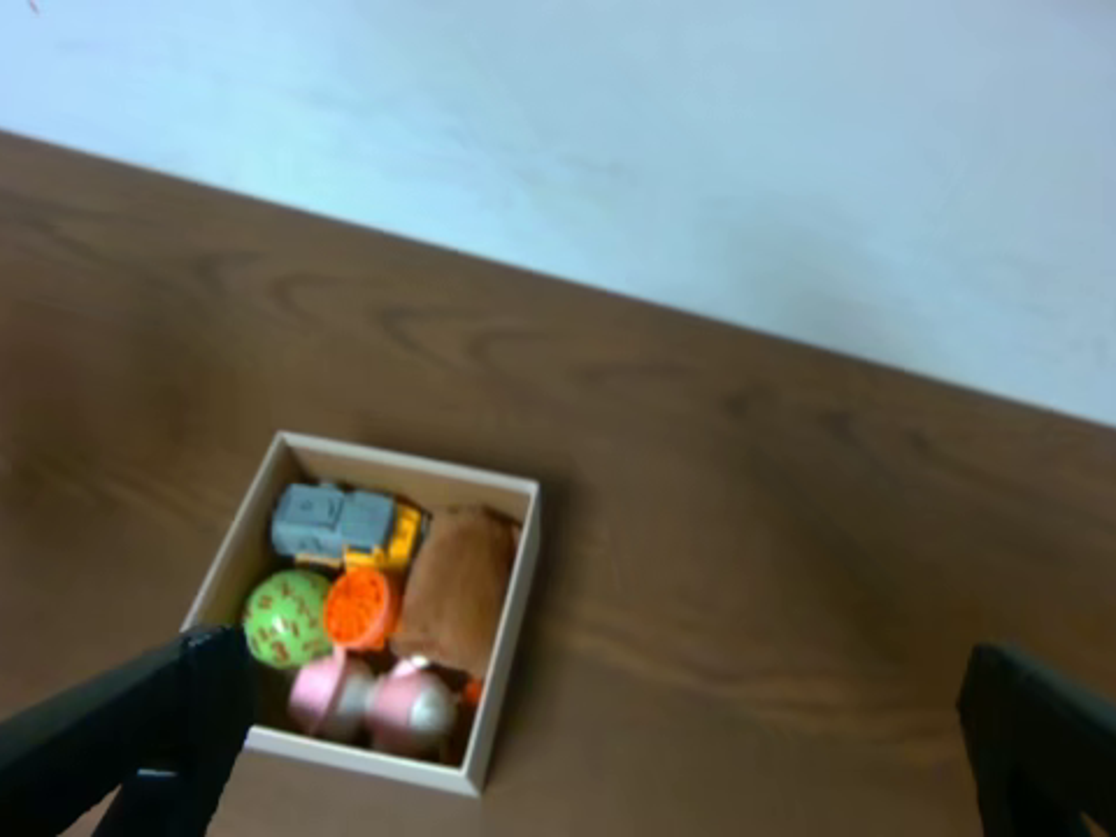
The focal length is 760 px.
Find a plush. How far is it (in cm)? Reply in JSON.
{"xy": [463, 559], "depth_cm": 49.8}
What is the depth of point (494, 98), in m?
0.61
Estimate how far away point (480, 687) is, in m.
0.50
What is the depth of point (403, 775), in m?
0.46
